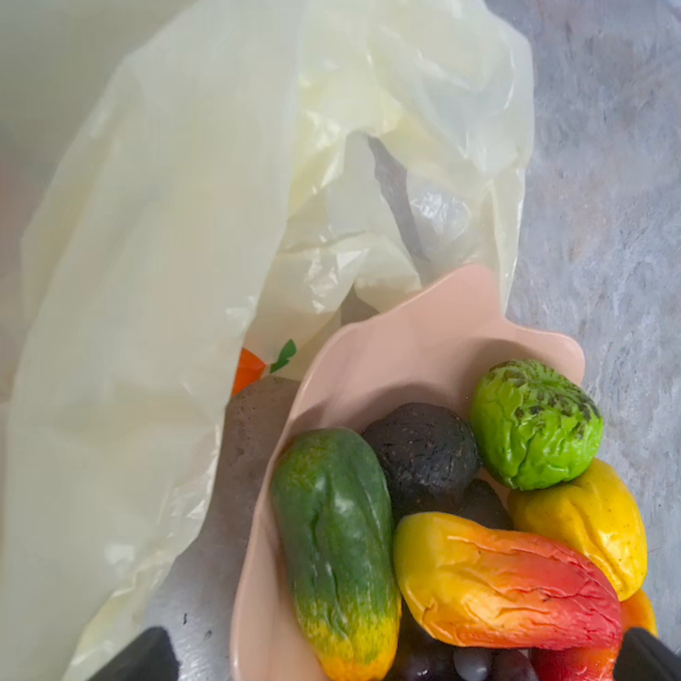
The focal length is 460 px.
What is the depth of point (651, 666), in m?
0.08
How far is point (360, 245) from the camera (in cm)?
17.4
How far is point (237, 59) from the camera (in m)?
0.11
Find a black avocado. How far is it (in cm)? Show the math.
Location: (422, 457)
Opposite edges: (404, 404), (446, 499)
Span in pixels = √((446 − 404)² + (499 − 404)²) = 104 px
Real span ≈ 4.7 cm
Distance from the camera = focal length × real span ÷ span in pixels = 460 × 4.7 ÷ 104 = 20.8 cm
